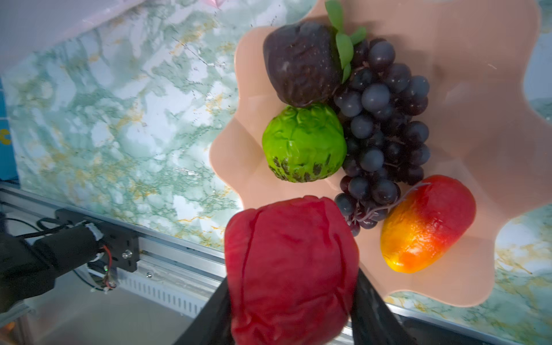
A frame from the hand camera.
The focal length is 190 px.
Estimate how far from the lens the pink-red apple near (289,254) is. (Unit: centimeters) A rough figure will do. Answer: 8 cm.
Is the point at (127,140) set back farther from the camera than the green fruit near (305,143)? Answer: Yes.
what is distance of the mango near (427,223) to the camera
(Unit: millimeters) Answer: 134 mm.
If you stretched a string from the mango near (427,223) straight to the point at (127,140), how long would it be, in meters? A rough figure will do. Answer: 0.40 m.
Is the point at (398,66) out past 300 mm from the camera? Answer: No.
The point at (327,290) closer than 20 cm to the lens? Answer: Yes.
